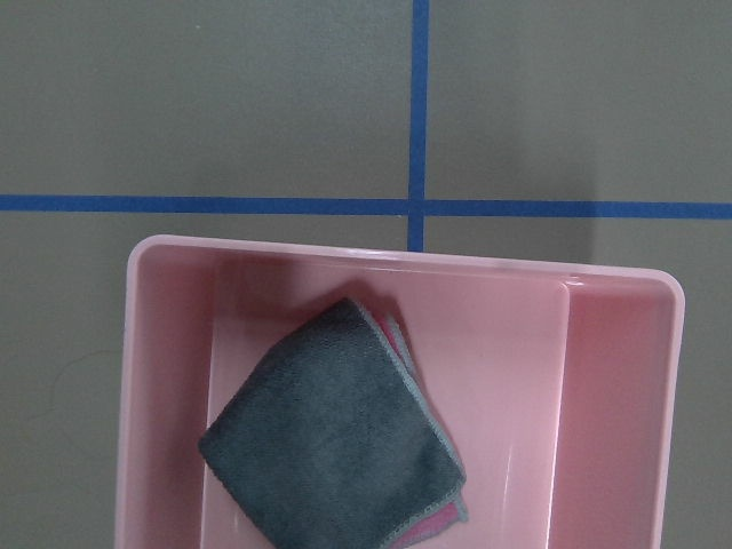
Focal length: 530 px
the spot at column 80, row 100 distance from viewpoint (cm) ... 32.8
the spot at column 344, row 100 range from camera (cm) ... 32.8
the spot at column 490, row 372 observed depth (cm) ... 33.5
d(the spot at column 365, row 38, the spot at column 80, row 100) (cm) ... 18.1
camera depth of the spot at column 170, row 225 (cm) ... 33.2
